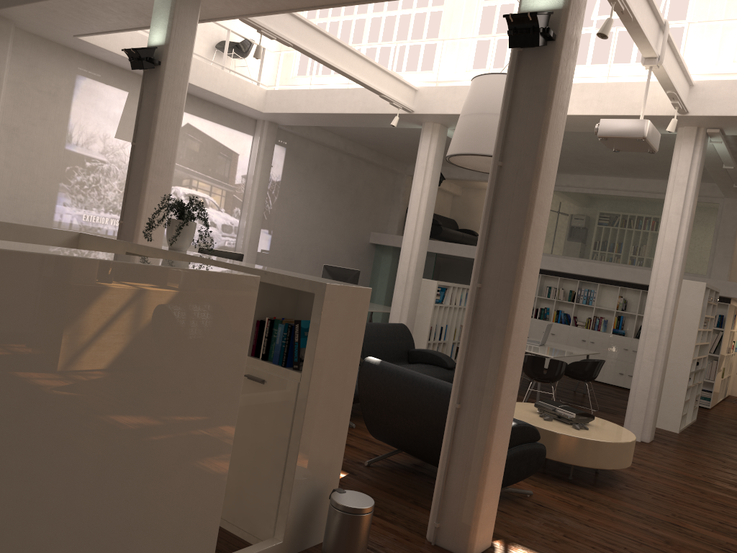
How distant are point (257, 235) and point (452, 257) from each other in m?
7.51

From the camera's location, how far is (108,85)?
1235cm

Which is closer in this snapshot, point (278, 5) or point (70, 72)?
point (278, 5)

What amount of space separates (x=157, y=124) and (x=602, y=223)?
1296 cm

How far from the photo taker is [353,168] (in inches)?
745

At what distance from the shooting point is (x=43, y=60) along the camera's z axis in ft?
37.1

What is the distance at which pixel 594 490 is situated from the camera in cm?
711

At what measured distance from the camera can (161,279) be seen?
3.22 metres

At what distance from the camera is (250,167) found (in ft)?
50.8

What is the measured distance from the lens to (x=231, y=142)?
1502 centimetres

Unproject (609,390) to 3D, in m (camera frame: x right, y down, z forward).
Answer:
(5.74, 2.71, 15.16)

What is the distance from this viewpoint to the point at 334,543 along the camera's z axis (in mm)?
4306

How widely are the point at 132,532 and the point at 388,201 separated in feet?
58.4

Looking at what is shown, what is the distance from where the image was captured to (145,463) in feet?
10.9

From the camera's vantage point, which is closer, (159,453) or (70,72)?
(159,453)

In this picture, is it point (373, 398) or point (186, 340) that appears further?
point (373, 398)

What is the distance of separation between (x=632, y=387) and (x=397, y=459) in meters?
5.06

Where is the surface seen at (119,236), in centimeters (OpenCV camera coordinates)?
(-300, -48, 770)

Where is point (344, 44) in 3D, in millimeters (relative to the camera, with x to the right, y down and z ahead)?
(-385, -3704, 10185)

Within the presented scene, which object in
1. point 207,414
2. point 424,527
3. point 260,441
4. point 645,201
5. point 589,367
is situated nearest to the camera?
point 207,414

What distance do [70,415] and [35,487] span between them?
0.34 meters

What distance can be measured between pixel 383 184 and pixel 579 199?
603cm

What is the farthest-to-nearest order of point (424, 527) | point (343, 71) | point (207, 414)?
point (343, 71) > point (424, 527) > point (207, 414)
